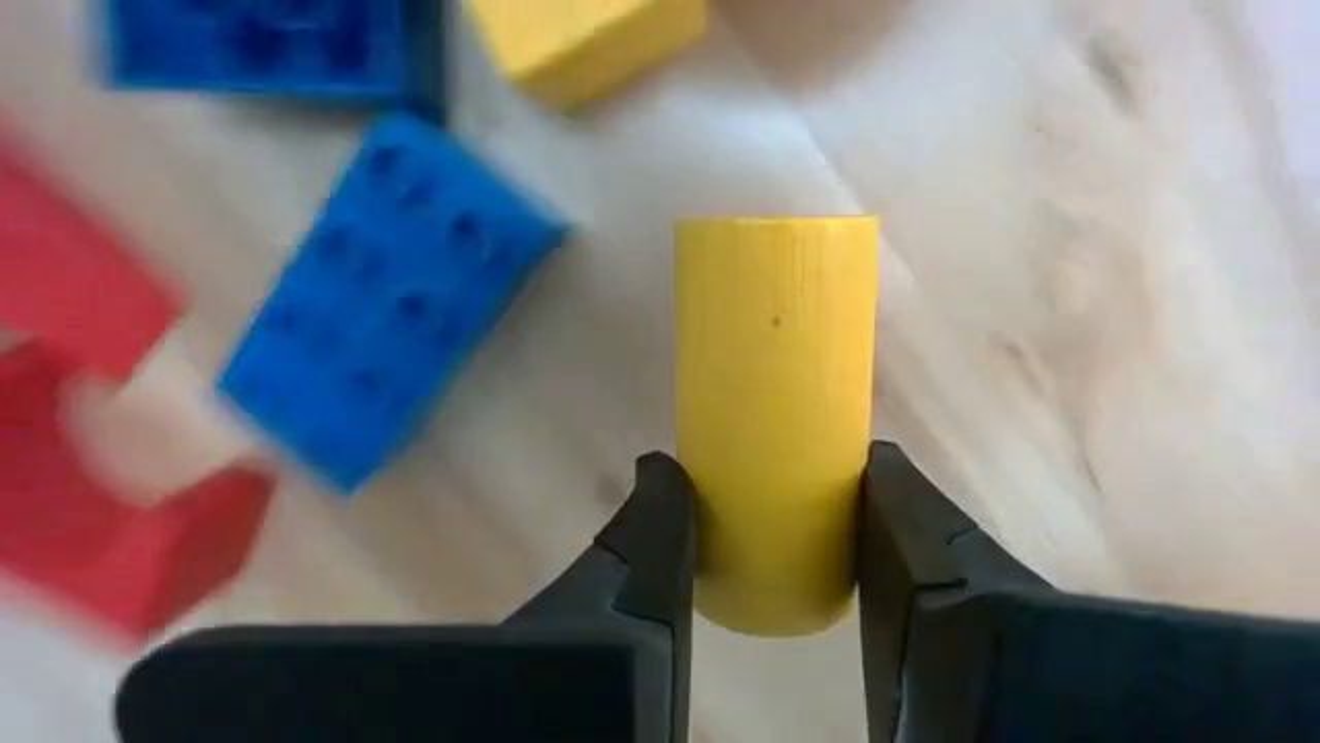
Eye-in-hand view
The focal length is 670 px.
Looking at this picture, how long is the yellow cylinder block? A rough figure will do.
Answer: 59 millimeters
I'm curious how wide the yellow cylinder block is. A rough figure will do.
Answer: 29 millimeters
